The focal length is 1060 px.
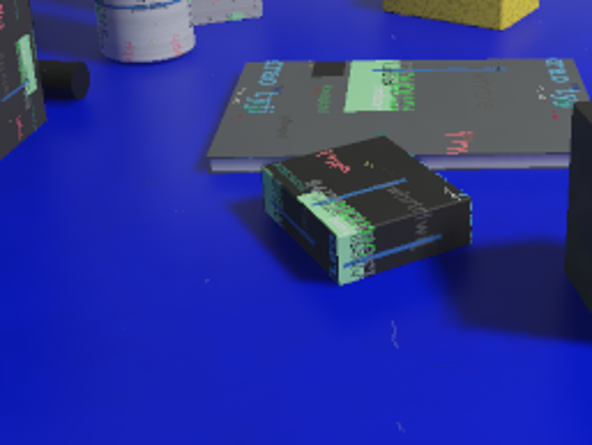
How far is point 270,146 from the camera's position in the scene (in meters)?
0.60

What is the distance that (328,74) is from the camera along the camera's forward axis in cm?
69.9

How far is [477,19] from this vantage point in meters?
0.80

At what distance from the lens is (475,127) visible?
610 millimetres

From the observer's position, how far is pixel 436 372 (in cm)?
42.7

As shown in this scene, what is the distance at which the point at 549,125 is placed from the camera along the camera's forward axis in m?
0.61
